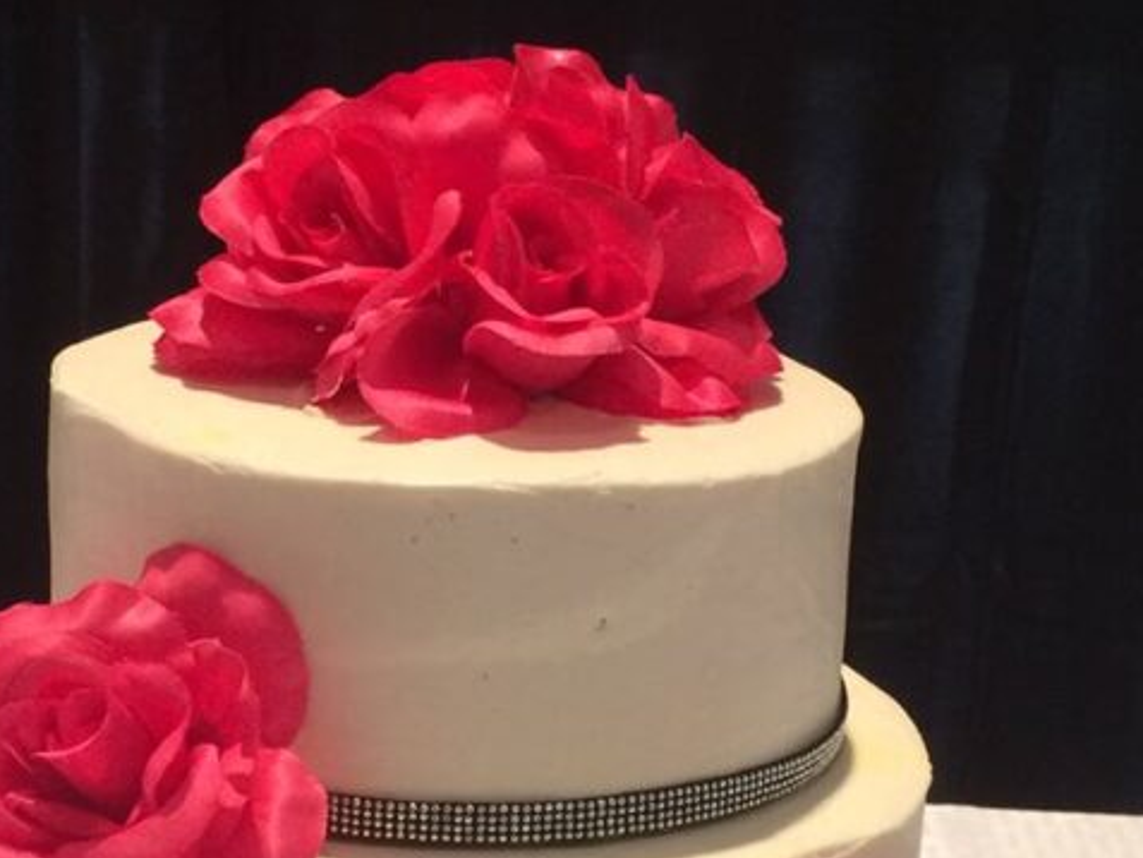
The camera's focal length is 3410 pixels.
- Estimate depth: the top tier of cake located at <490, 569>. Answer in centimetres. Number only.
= 88.8
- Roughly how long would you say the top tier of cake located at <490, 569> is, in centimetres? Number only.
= 21.4
